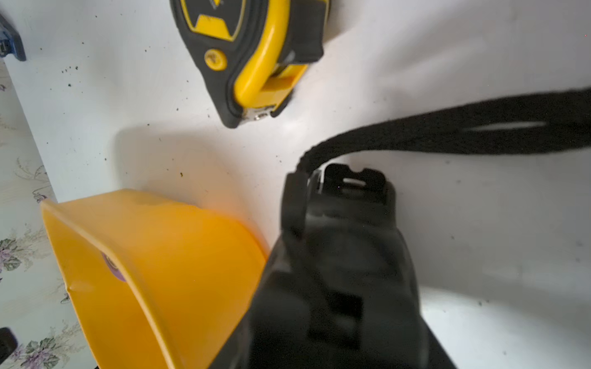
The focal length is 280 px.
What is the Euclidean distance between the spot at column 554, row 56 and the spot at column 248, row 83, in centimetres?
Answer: 8.8cm
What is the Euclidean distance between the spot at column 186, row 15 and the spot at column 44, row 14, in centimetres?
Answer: 36.6cm
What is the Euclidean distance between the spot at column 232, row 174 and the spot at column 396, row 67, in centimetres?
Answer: 11.5cm
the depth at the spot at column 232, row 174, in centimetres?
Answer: 17.4cm
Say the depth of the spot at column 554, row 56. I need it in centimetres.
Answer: 6.1cm
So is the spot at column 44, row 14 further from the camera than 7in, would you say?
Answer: yes
